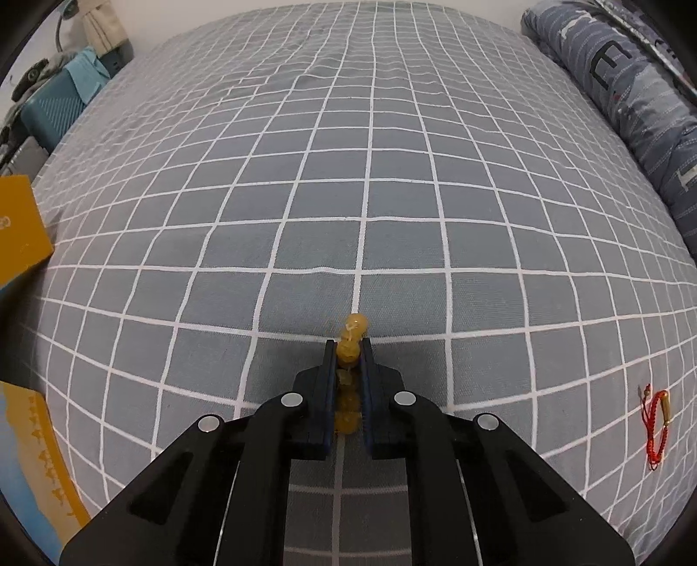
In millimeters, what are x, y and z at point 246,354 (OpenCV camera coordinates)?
(-49, 33, 122)

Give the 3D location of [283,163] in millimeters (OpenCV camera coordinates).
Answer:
(-49, -95, 188)

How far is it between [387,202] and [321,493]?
0.548ft

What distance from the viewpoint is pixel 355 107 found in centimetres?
23.0

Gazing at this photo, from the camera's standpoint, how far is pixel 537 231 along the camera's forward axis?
156mm

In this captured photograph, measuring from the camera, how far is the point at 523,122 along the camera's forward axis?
24.0cm

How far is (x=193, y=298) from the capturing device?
136 millimetres

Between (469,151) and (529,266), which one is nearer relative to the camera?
(529,266)

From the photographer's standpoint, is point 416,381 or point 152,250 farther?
point 152,250

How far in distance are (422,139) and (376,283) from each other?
5.94 inches

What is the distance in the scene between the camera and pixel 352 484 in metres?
0.09

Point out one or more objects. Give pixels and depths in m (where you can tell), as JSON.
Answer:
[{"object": "bed", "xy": [348, 183], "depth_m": 0.175}, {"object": "yellow bead bracelet", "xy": [350, 344]}]

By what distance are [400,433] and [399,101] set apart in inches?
11.93

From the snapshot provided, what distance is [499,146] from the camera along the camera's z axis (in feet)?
0.68

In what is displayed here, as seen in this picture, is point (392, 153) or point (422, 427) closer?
point (422, 427)

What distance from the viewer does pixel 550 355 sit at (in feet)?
0.38

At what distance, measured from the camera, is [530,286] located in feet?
0.45

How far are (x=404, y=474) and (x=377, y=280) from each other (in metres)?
0.10
